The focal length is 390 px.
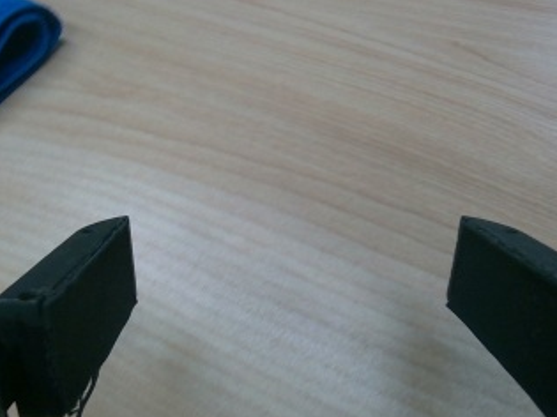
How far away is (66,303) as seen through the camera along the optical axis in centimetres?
6.1

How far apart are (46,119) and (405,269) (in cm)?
15.9

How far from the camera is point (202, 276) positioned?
0.13 meters

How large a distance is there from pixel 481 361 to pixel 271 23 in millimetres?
172

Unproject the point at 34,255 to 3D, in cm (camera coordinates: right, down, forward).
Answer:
(-8.6, 1.6, 13.0)

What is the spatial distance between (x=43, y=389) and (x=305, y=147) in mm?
118

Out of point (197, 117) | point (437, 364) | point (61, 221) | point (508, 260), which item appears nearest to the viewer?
point (508, 260)

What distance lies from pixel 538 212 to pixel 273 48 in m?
0.13

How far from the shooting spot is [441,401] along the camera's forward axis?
0.349 feet

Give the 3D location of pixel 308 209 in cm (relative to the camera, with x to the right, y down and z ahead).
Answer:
(1.1, 0.0, 13.8)

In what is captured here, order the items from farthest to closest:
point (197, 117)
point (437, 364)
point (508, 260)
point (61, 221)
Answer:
point (197, 117)
point (61, 221)
point (437, 364)
point (508, 260)

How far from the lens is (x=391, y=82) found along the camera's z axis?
171 mm

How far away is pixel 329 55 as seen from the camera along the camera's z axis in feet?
0.59

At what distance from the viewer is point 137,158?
0.497 feet

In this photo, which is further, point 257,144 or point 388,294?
point 257,144

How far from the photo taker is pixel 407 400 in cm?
10.7

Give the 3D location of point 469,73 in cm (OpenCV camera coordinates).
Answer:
(8.4, -6.0, 17.3)

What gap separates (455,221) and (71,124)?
0.16 metres

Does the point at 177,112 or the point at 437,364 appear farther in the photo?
the point at 177,112

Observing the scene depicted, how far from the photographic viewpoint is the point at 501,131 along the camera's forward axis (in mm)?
155

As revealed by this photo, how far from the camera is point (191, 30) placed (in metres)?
0.19

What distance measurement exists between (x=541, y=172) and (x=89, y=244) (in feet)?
0.50

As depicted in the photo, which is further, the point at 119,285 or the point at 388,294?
the point at 388,294
